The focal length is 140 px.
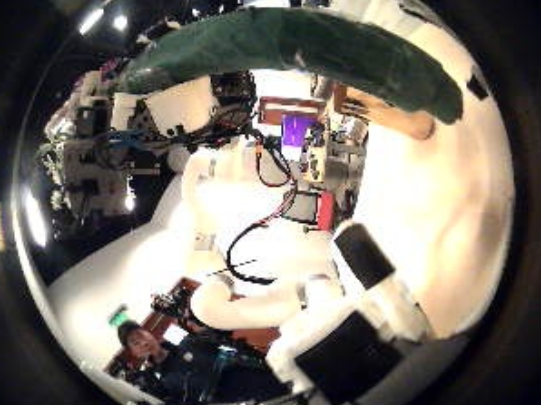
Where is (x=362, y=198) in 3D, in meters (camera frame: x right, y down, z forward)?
(0.433, -0.012, 0.579)

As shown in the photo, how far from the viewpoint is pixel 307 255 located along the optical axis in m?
1.940

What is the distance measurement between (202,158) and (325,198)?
60.94 inches

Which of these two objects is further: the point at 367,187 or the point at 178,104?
the point at 367,187

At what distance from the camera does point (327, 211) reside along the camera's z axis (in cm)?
152.8

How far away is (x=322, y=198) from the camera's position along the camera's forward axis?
5.634ft

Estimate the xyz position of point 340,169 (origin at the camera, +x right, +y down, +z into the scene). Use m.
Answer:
(1.174, -0.533, 2.117)

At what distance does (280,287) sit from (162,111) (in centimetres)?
46.4

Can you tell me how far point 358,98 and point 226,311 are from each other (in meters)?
0.553

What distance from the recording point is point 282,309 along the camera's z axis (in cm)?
29.6

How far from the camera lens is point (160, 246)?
5.049ft

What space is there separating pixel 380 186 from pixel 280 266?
1.669 metres

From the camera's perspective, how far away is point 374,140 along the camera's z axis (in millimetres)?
479

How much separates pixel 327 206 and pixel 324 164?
0.569 metres

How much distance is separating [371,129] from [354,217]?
0.428 m

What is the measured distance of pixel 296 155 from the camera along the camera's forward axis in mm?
1932

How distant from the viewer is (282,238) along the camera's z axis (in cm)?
206.9

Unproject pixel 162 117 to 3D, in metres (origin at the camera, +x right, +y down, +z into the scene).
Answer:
(-0.081, -0.063, 0.073)

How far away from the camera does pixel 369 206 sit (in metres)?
0.517
